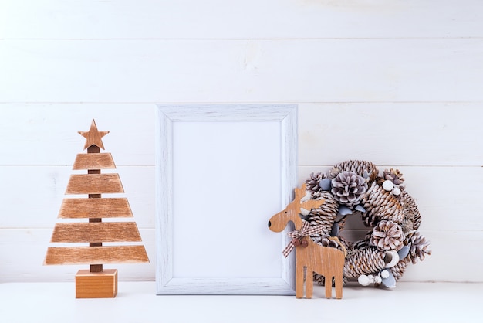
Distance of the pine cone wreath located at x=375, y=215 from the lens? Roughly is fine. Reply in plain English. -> Around 1124 millimeters.
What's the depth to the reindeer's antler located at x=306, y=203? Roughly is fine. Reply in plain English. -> The camera is 1081 millimeters from the reindeer's antler located at x=306, y=203.
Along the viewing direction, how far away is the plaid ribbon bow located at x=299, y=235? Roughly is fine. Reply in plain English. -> Approximately 1062 millimeters.
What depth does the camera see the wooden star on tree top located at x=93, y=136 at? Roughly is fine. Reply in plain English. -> 1087 millimeters.
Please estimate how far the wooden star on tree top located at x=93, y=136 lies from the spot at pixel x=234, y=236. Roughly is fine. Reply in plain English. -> About 252 millimeters, straight-line.
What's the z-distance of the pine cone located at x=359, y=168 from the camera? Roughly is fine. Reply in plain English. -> About 1146 millimeters.
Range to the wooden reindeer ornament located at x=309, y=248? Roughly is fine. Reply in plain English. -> I'd say 1063 millimeters.
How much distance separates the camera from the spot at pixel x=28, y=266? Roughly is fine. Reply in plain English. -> Maybe 1192 millimeters.
